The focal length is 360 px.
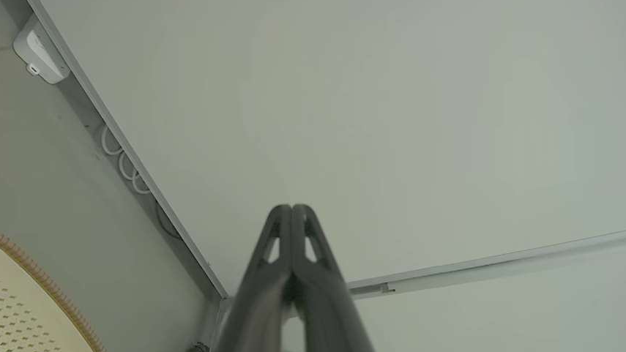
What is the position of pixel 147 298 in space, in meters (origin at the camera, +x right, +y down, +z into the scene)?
(-0.356, 0.263, 0.742)

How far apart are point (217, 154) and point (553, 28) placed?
0.611 m

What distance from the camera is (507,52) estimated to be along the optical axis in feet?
1.936

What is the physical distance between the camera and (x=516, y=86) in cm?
61.9

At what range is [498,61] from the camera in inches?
23.52

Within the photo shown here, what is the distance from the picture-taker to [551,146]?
676 mm

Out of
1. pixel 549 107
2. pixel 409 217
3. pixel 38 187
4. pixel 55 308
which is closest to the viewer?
pixel 55 308

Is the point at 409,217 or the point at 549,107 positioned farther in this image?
the point at 409,217

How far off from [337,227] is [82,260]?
500 mm

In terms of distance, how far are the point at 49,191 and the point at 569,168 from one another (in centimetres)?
95.1

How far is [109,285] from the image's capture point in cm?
64.9

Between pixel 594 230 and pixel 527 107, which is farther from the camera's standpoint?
pixel 594 230

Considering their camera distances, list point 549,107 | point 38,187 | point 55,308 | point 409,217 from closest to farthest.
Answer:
1. point 55,308
2. point 38,187
3. point 549,107
4. point 409,217

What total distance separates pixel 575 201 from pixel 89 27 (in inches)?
38.20

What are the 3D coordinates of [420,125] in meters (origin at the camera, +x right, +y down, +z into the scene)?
(0.194, -0.091, 0.658)

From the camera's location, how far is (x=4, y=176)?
509 millimetres

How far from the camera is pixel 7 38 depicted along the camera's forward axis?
1.875 ft

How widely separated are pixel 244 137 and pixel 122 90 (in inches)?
9.18

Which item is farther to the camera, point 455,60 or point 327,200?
point 327,200

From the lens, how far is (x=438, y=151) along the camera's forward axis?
0.685 meters

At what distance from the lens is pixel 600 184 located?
2.351 feet

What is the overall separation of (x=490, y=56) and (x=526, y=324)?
0.739 m

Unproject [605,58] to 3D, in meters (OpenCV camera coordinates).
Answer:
(0.479, -0.193, 0.591)
